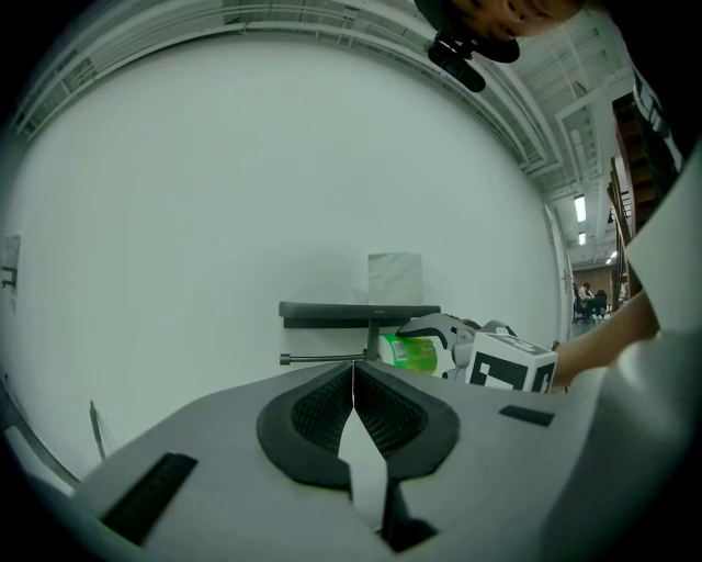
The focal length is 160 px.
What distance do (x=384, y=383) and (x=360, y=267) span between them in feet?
0.926

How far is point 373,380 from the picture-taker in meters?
0.083

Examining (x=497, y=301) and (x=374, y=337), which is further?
(x=497, y=301)

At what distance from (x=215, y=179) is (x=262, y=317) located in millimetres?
309

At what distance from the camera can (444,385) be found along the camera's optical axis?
2.64 inches

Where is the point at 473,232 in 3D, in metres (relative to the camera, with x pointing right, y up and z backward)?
(0.438, 0.174, -0.504)

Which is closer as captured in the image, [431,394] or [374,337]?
[431,394]

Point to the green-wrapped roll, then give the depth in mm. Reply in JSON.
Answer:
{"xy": [408, 351], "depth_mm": 238}

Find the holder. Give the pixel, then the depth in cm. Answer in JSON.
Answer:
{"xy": [328, 312], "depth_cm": 22.2}

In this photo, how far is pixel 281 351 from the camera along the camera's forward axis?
11.03 inches

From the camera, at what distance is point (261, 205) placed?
0.290 m

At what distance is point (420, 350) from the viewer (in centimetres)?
24.2

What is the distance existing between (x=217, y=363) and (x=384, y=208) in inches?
19.24

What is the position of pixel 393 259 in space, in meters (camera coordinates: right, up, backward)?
(0.078, 0.039, -0.301)

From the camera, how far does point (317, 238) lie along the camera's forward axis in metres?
0.322

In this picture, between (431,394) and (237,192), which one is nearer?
(431,394)

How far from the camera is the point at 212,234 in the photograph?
10.03 inches

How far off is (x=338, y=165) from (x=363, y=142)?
13.4cm

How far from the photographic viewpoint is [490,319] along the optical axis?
502 mm
